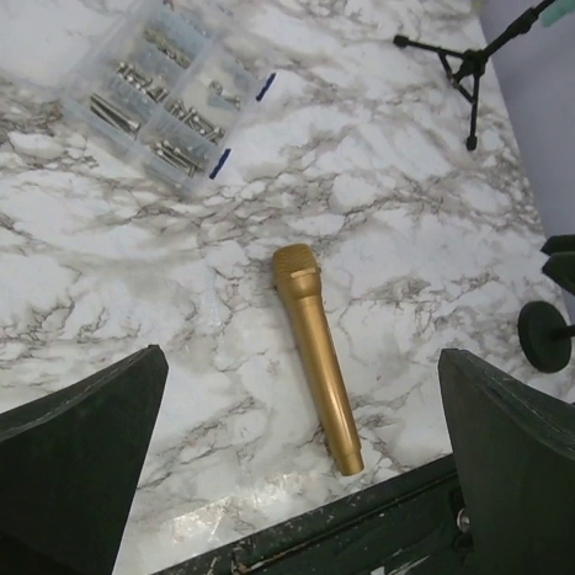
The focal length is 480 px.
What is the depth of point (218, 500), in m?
0.418
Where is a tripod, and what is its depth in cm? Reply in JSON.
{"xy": [474, 58], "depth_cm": 69.3}
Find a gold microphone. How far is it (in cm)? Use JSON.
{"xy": [296, 271], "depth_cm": 46.6}
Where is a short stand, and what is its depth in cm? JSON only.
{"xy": [546, 333], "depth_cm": 70.8}
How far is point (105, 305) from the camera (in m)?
0.407
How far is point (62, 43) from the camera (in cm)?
44.0
